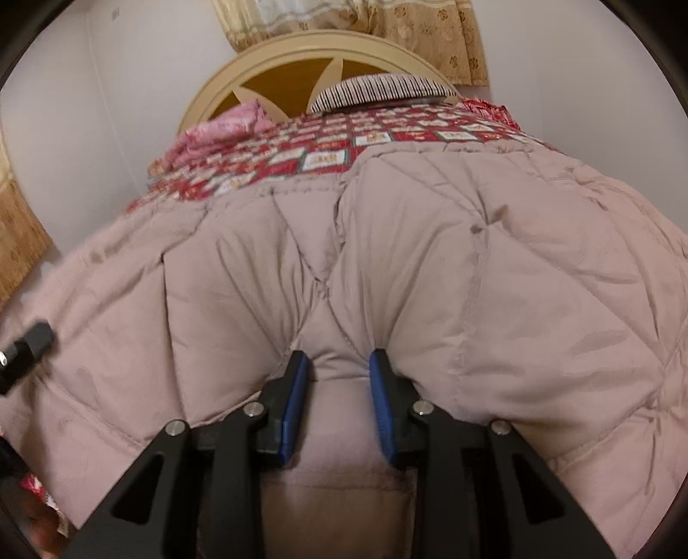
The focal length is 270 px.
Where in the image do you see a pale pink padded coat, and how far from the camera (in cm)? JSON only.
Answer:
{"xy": [494, 267], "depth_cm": 8.9}

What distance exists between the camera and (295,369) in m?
0.100

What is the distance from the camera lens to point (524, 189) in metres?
0.106

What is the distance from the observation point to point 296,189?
0.608 ft

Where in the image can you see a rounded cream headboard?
(300,64)

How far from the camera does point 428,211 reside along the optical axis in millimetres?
116

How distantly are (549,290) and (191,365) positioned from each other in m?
0.149

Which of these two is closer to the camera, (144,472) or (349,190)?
(144,472)

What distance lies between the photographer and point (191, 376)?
0.329ft

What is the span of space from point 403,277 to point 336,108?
1144 mm

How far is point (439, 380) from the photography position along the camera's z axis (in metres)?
0.088

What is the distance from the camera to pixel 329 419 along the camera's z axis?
8.5 centimetres

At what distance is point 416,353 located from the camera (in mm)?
98

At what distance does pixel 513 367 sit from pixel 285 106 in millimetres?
1582

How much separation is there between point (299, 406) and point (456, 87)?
1678mm

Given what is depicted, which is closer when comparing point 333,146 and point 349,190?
point 349,190

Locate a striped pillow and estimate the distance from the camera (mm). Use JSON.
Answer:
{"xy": [382, 86], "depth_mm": 856}

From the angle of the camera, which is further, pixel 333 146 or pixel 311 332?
pixel 333 146

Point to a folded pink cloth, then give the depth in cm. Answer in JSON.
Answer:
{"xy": [224, 128], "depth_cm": 91.0}

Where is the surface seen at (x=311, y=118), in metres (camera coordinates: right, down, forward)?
(-0.113, -0.803, 1.014)

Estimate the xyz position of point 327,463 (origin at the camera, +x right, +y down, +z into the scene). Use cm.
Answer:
(-0.3, 5.4, 7.1)
